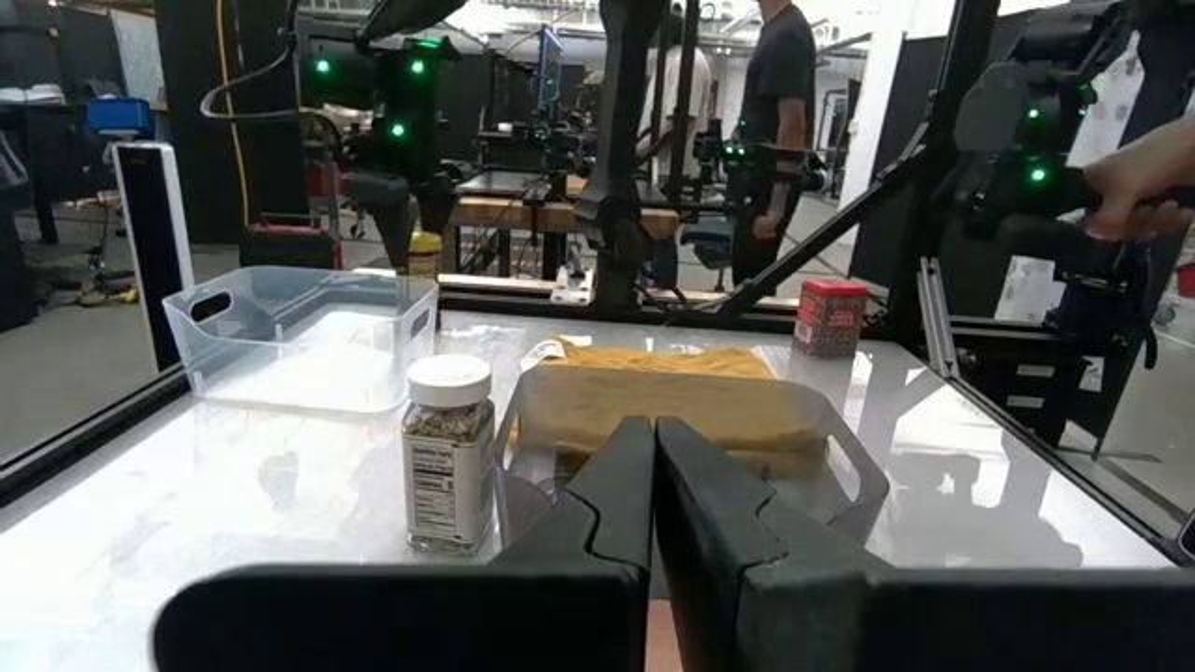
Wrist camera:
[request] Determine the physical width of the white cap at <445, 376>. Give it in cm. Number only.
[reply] 4.1
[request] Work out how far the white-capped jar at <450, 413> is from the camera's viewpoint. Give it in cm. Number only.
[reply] 31.6
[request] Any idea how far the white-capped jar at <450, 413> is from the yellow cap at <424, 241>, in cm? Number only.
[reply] 30.7
